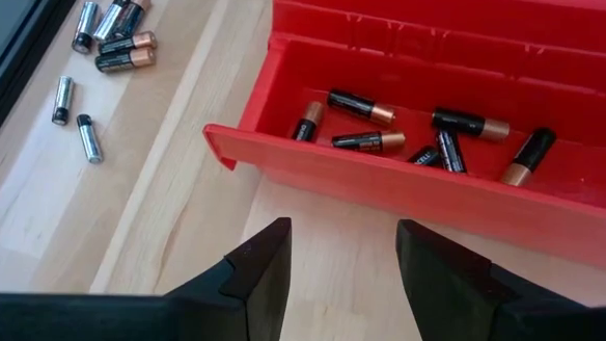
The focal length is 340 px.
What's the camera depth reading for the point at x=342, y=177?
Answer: roughly 6.2 inches
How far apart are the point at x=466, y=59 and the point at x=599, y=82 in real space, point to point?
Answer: roughly 2.6 inches
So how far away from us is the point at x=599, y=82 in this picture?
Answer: roughly 6.9 inches
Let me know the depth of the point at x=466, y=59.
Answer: roughly 7.4 inches
